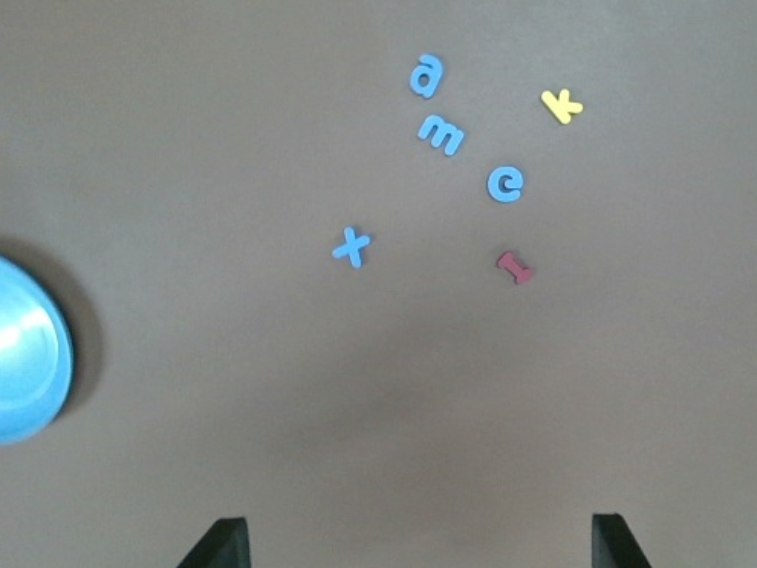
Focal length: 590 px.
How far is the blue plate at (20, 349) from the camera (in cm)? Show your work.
Actual span ≈ 17.2 cm
Opposite edges: (20, 270), (20, 440)
Apparent span = 440 - 270 = 170 px
Distance from the camera = focal length * actual span / apparent span = 590 * 17.2 / 170 = 59.7 cm
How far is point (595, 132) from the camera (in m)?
0.525
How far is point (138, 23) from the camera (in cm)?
51.1
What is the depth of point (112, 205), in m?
0.551
